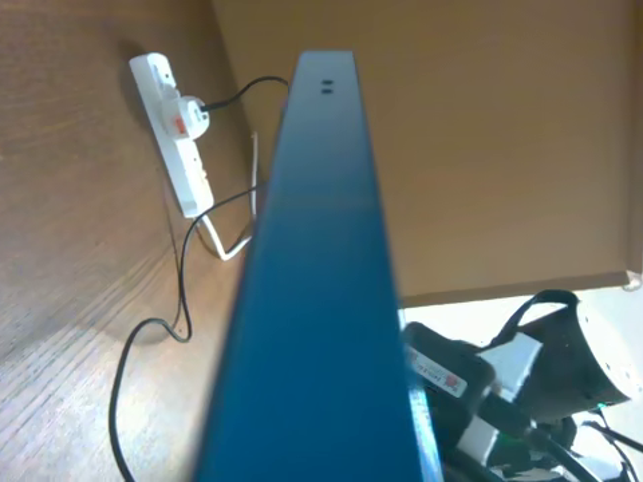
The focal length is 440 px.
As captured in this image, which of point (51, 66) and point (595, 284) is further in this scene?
point (595, 284)

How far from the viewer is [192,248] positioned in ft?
1.920

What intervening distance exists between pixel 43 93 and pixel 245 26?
59.1cm

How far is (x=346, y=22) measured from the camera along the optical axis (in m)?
0.840

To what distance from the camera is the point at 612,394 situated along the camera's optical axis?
0.716 feet

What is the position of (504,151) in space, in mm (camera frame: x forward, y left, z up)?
(894, -381, 186)

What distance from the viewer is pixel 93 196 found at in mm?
412

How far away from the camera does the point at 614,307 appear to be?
275.8cm

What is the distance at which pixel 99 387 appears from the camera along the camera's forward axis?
37.5 centimetres

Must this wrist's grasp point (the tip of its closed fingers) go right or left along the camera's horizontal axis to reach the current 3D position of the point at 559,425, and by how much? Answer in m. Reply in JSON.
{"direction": "right", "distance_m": 0.144}

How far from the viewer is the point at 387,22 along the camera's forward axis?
2.722 feet

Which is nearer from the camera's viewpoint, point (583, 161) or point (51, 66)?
point (51, 66)

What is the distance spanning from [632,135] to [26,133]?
39.24 inches

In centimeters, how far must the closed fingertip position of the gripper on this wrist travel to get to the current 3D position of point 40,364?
31.4

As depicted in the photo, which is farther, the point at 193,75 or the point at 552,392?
the point at 193,75

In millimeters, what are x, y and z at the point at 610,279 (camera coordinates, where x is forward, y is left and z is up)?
(980, -667, -88)

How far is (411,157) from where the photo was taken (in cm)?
92.1

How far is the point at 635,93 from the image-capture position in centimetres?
81.4

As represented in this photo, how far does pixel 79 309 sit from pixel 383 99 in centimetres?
70.0

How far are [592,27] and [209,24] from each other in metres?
0.709

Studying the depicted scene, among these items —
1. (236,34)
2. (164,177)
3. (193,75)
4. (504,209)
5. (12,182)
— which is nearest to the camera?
(12,182)

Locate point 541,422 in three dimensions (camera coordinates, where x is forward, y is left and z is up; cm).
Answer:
(24.3, -12.6, -10.4)

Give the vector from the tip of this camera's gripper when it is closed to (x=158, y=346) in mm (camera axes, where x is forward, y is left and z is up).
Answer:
(376, 176, -79)

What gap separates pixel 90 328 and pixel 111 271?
0.063 meters

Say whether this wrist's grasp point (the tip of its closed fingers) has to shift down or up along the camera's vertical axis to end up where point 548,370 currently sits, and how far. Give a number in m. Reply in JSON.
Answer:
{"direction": "down", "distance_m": 0.037}

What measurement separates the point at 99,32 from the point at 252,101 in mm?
465

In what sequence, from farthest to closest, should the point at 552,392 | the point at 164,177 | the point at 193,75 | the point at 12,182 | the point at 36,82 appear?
the point at 193,75
the point at 164,177
the point at 36,82
the point at 12,182
the point at 552,392
